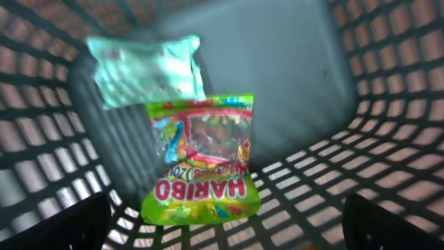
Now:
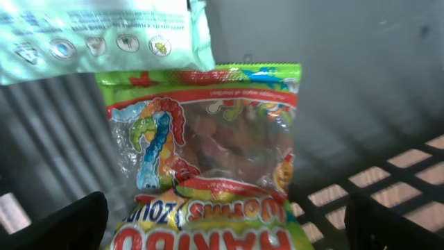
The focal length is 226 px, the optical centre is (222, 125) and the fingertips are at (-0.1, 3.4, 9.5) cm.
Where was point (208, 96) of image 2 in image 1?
[202, 113]
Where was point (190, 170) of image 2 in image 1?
[193, 151]
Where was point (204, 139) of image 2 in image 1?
[200, 134]
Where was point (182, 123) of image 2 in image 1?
[189, 127]
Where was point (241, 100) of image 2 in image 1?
[219, 114]
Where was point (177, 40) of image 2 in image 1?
[186, 87]
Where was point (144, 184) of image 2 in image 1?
[169, 160]
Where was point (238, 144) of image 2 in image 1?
[218, 137]
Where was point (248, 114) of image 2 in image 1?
[222, 121]
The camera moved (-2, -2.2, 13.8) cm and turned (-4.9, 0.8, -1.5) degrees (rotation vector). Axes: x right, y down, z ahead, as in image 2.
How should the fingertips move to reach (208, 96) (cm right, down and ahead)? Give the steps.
Match in image 1: (202, 113)
Lens distortion: small
With the camera's turn undone = (202, 113) rotated by (4.9, -0.8, 1.5) degrees = (199, 93)
Shift in x = 199 − 208 = -9 px, too small to triangulate
Depth by eye ≈ 15.4 cm
Right of the camera = (x − centre x) × depth / focal length = (208 − 222) × 15.4 / 226 = -1.0 cm
Down from the camera = (y − centre y) × depth / focal length = (96 − 125) × 15.4 / 226 = -2.0 cm
Offset = (right, down, depth) − fingertips = (-1.0, -2.0, 15.4) − (-0.1, 3.4, 9.5) = (-0.9, -5.4, 5.9) cm
Is that point where the fingertips would close? no
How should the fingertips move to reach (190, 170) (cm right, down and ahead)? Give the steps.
Match in image 1: (193, 151)
Lens distortion: small
With the camera's turn undone = (193, 151) rotated by (4.9, -0.8, 1.5) degrees = (190, 131)
Shift in y = 131 − 170 = -39 px
Pixels from centre = 131 − 125 = 6 px
Depth = (focal length × move down − pixels from centre × move ahead) / shift = (226 × (-2.2) − 6 × 13.8) / (-39) = (-497.2 − 82.8) / (-39) = -580 / (-39) = 14.9 cm
Right of the camera = (x − centre x) × depth / focal length = (190 − 222) × 14.9 / 226 = -2.1 cm
Down from the camera = (y − centre y) × depth / focal length = (170 − 125) × 14.9 / 226 = 3.0 cm
Offset = (right, down, depth) − fingertips = (-2.1, 3.0, 14.9) − (-0.1, 3.4, 9.5) = (-2.0, -0.4, 5.4) cm
Is that point where the fingertips would close? no
